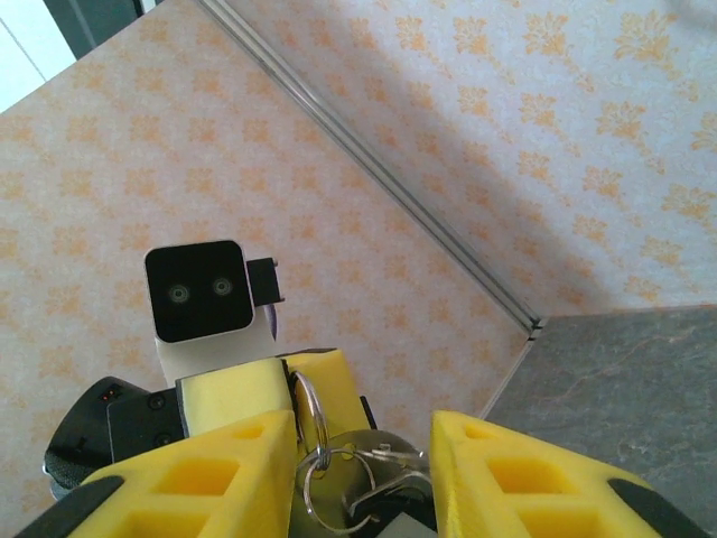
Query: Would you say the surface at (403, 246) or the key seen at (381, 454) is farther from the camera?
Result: the surface at (403, 246)
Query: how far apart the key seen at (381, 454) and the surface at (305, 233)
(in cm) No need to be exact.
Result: 71 cm
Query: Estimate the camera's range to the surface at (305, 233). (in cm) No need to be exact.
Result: 81 cm
